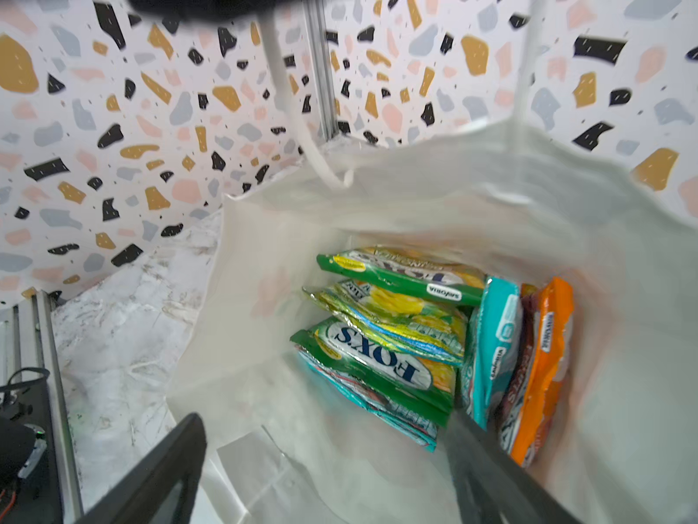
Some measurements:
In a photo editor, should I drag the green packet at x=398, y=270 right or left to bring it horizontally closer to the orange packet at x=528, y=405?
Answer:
right
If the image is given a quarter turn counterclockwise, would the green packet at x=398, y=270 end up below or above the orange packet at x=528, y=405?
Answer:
below
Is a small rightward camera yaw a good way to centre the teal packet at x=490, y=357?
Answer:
yes
